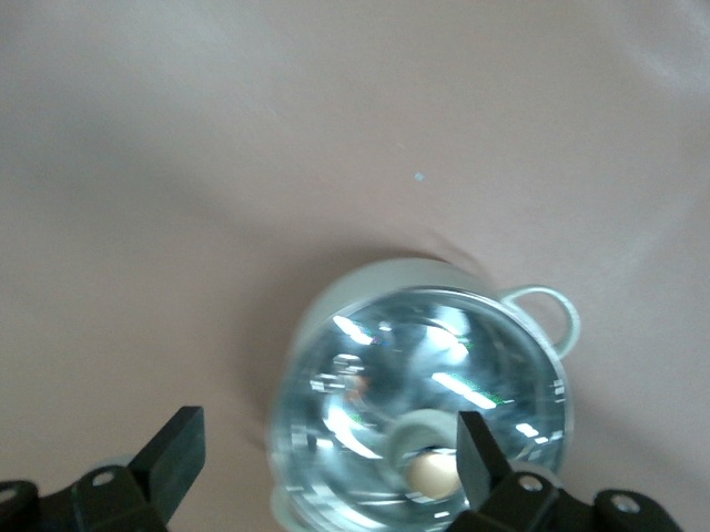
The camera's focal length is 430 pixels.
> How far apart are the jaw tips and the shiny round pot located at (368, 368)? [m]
0.205 metres
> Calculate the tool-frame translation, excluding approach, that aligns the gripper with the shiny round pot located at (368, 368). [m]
right by 0.019 metres / down by 0.039 metres
